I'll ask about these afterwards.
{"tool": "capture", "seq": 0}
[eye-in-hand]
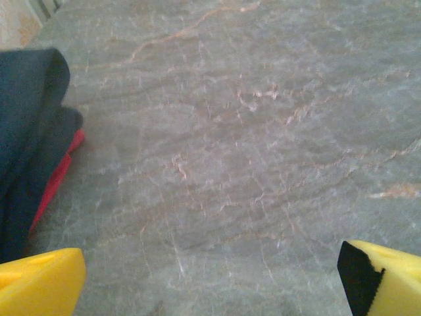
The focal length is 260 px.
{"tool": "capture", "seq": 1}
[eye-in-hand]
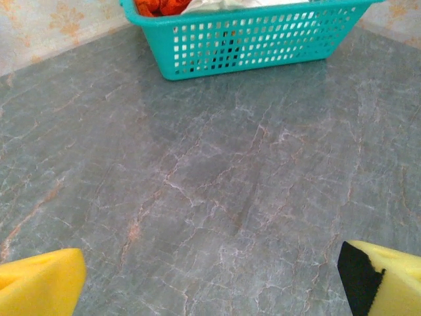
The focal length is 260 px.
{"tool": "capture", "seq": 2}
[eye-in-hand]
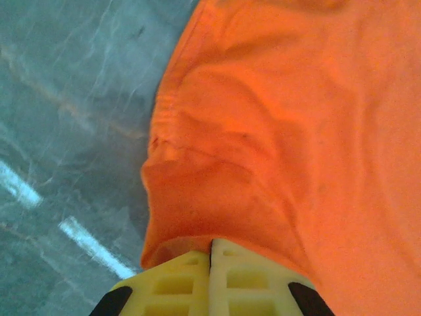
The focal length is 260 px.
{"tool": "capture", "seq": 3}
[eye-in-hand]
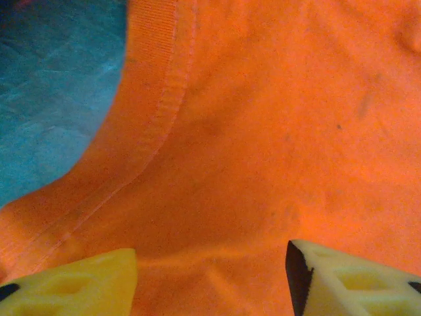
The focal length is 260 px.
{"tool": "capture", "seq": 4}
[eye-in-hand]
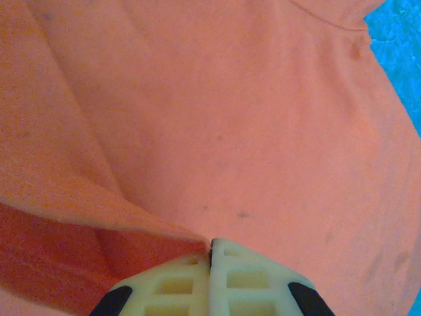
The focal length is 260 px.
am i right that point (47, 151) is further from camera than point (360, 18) No.
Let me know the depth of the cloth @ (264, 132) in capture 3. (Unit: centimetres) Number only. 13
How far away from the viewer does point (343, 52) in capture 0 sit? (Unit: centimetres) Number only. 26
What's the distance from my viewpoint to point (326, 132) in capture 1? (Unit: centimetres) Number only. 33
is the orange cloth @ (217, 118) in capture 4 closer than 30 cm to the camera Yes.
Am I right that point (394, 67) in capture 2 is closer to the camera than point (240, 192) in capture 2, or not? No.
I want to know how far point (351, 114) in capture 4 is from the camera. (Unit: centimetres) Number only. 19
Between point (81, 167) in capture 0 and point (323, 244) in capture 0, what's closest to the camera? point (323, 244) in capture 0
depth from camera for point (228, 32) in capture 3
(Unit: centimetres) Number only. 12
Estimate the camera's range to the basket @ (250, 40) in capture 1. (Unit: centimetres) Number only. 35
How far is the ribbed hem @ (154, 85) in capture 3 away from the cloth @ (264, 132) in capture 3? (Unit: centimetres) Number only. 6
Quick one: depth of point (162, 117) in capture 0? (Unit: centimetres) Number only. 23
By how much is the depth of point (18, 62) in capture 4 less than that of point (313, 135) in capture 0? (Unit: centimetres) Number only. 11
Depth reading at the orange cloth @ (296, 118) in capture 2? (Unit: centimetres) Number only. 18
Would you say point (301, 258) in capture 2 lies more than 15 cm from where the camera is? Yes.
